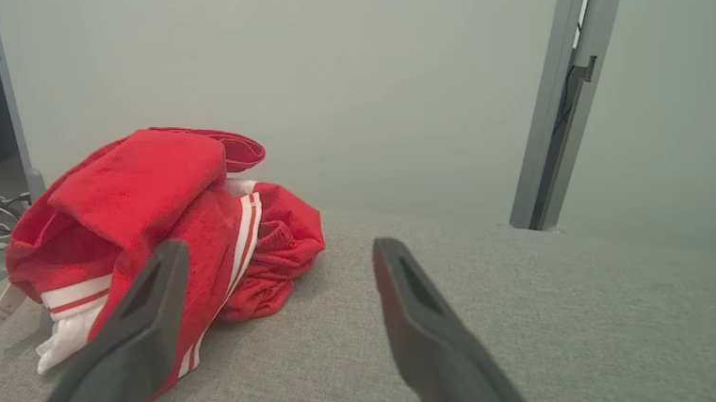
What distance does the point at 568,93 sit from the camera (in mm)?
698

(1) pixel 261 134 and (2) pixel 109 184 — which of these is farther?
(1) pixel 261 134

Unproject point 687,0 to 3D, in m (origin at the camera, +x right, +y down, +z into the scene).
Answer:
(0.405, -0.248, 0.629)

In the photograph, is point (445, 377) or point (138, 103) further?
point (138, 103)

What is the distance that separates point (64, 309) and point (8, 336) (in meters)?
0.098

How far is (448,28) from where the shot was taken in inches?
26.23

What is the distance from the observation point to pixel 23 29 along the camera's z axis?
28.50 inches

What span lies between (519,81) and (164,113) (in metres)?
0.552

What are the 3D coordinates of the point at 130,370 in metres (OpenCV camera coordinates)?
(-0.035, 0.027, 0.068)

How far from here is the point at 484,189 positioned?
0.752m

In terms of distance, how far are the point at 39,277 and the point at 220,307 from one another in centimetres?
10.5

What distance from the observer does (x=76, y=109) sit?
2.540 ft

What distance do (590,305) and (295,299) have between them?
7.95 inches

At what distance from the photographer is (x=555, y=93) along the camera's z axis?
690mm

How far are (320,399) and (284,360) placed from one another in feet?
0.118

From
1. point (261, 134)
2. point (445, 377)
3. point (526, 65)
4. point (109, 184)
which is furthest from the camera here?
point (261, 134)

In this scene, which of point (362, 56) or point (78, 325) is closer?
point (78, 325)

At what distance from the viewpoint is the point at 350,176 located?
0.768 metres

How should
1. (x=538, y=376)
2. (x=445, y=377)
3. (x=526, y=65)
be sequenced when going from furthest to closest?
(x=526, y=65), (x=538, y=376), (x=445, y=377)

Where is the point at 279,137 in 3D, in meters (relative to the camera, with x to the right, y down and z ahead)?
(-0.127, -0.104, 0.755)

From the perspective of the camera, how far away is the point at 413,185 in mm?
762

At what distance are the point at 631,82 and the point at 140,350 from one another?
746 millimetres

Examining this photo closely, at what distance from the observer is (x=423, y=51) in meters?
0.681
